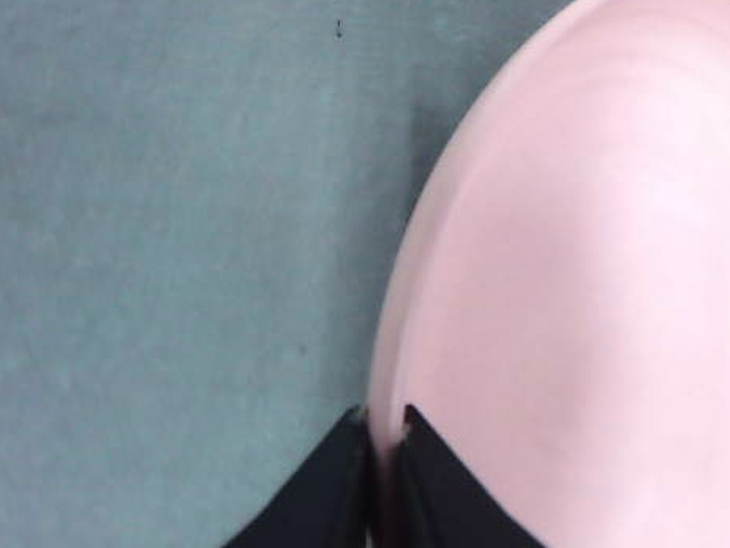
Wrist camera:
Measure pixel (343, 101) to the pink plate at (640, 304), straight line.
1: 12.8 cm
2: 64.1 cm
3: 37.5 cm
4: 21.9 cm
3
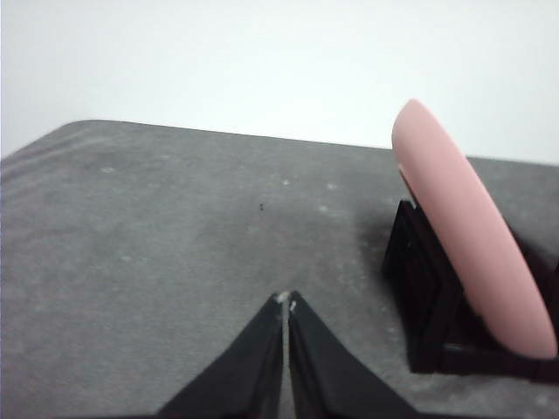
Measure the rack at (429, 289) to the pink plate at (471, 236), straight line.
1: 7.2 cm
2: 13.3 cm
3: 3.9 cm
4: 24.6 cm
1
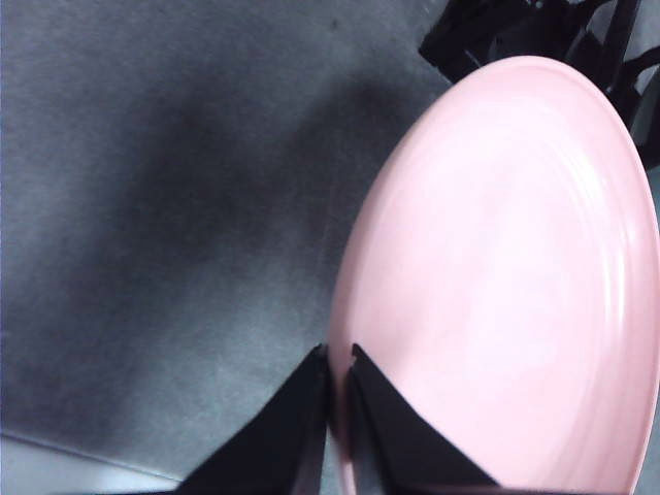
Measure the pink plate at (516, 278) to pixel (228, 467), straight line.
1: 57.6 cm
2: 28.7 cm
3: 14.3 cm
3
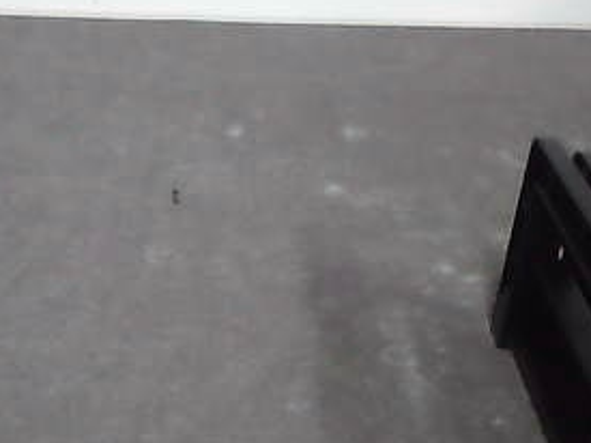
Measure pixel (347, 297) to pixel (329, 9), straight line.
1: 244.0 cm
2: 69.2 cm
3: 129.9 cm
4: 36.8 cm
4
